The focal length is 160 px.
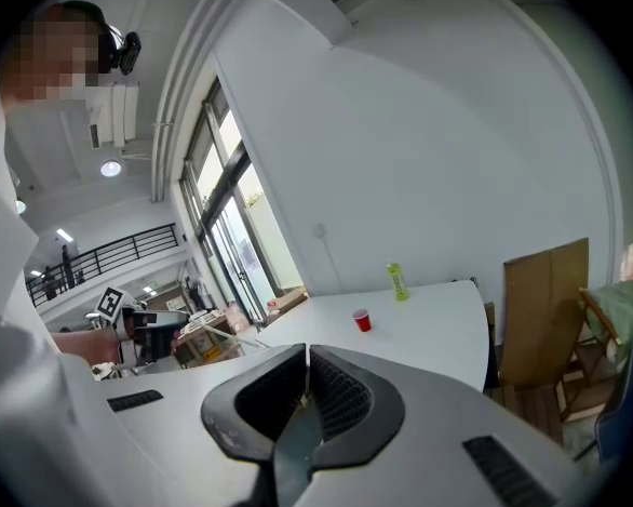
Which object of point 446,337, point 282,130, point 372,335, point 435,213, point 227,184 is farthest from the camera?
point 227,184

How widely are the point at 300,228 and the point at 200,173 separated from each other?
3297 mm

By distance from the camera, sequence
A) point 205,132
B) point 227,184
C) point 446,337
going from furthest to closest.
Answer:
point 205,132 → point 227,184 → point 446,337

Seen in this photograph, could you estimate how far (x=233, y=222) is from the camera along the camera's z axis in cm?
239.0

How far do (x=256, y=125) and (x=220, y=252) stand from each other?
8.303 feet

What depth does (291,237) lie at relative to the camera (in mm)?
1362

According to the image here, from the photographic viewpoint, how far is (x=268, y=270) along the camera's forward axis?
217.4 centimetres

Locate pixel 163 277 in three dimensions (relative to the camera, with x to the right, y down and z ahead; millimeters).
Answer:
(-4735, 682, 3877)

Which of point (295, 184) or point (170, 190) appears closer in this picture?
point (295, 184)

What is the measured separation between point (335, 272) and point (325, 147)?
87.9 centimetres

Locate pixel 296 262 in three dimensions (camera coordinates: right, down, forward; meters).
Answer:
(-0.173, 0.075, 1.406)

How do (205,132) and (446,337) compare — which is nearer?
(446,337)

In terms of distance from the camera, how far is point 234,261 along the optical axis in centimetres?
264.4

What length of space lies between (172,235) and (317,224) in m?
5.021

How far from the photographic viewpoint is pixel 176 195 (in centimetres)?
345.0

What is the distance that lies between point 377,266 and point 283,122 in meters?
1.279

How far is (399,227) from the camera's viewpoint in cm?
88.1

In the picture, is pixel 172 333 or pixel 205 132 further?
pixel 205 132

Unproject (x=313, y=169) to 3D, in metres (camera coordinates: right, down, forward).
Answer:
(-0.015, -0.587, 1.075)

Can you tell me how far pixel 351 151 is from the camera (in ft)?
2.959

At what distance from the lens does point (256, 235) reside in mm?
2150

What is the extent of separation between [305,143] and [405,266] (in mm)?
1059

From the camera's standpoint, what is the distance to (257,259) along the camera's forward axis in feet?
7.174
